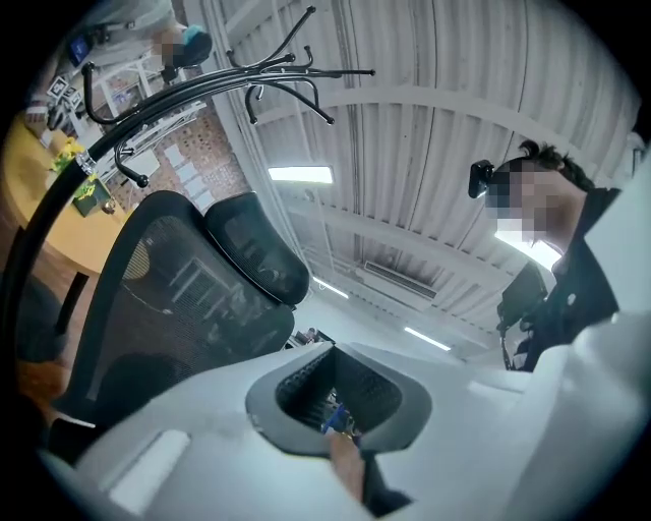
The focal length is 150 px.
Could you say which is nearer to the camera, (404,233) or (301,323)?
(404,233)

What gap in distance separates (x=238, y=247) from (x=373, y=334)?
13.405 feet

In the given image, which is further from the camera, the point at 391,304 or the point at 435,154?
the point at 391,304

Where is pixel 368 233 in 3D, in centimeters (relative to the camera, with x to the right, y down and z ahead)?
(56.8, -43.3, 216.8)

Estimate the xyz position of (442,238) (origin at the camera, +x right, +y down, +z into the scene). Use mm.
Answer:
(1442, -316, 1690)

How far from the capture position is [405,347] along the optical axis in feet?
10.931

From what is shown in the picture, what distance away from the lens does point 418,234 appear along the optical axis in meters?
1.869

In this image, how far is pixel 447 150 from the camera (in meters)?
1.001

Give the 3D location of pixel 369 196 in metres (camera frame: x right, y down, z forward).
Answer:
(0.538, -0.892, 1.931)

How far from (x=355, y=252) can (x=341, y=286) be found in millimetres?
1300

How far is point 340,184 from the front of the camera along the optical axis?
205.6 cm

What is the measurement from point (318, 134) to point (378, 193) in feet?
3.535

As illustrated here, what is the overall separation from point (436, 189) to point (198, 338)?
6.550 feet

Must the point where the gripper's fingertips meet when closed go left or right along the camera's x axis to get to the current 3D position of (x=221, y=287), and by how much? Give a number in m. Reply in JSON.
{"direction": "left", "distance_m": 0.227}

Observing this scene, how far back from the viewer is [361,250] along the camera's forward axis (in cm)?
284.3

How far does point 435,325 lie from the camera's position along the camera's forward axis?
8.964 ft

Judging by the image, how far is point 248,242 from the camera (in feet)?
1.017

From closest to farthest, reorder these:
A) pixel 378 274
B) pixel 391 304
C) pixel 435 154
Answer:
pixel 435 154
pixel 378 274
pixel 391 304

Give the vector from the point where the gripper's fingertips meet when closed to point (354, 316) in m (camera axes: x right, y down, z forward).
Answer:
(0.664, 1.392, 3.882)

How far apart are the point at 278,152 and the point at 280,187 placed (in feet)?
2.209

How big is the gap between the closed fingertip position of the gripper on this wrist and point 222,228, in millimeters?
277

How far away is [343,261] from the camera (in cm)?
316.9

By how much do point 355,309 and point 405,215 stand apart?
2966mm

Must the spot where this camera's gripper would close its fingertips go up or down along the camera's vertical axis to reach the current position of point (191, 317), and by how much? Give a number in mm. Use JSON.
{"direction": "down", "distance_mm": 46}

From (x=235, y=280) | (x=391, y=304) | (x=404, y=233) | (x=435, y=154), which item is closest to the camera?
(x=235, y=280)

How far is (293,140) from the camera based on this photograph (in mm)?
1731

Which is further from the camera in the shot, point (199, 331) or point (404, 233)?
point (404, 233)
